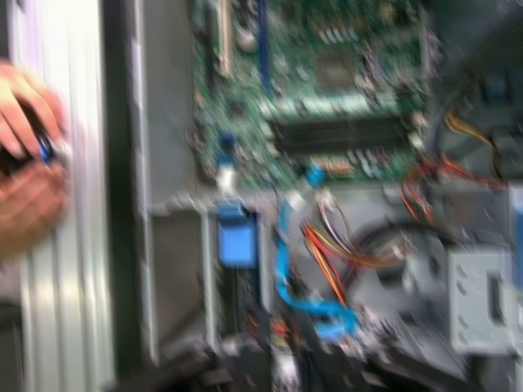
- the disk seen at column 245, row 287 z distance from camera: 8.9 inches
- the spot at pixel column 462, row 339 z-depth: 7.6 inches
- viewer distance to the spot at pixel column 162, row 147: 11.9 inches
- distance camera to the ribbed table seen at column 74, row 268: 16.8 inches
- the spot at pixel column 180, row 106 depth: 13.4 inches
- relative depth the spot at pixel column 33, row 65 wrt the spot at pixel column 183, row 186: 3.3 inches
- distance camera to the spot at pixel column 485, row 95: 12.9 inches
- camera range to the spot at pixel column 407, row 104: 13.1 inches
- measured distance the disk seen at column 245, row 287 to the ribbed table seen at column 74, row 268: 12.3 inches
